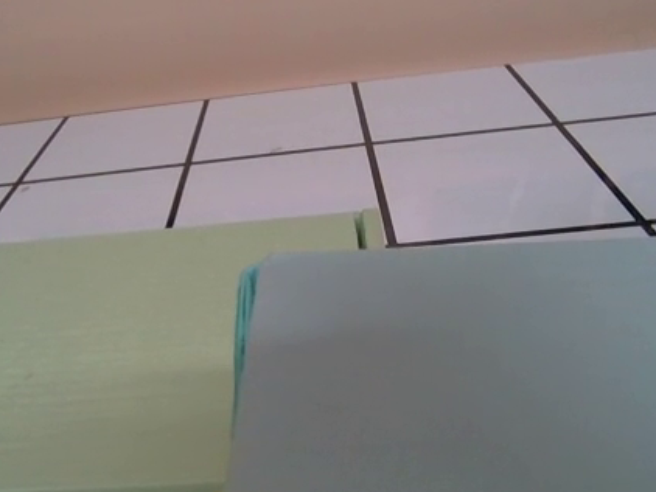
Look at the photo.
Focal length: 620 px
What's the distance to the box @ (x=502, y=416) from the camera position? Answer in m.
0.050 metres

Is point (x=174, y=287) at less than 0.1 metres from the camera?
no

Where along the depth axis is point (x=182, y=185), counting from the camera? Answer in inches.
12.6 inches

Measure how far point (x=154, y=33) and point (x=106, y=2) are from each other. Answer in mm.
37 millimetres

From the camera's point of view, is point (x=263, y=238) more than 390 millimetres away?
no

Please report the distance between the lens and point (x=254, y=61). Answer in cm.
44.4 centimetres

